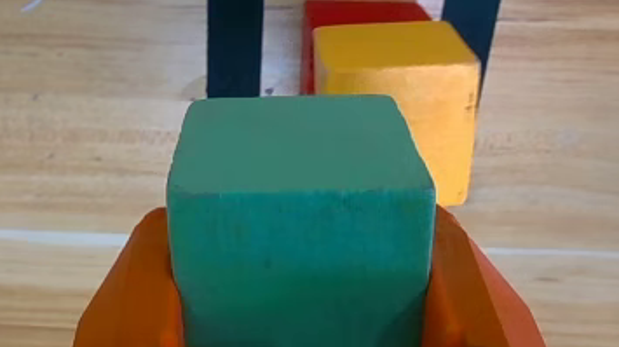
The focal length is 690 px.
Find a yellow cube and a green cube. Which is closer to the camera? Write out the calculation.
Yellow cube: pixel (419, 63), depth: about 16.7 cm
Green cube: pixel (304, 201), depth: about 10.4 cm
Comparison: 10.4 < 16.7
Closer to the camera: green cube
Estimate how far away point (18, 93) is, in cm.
25.4
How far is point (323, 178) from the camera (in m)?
0.11
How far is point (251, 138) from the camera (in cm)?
11.9
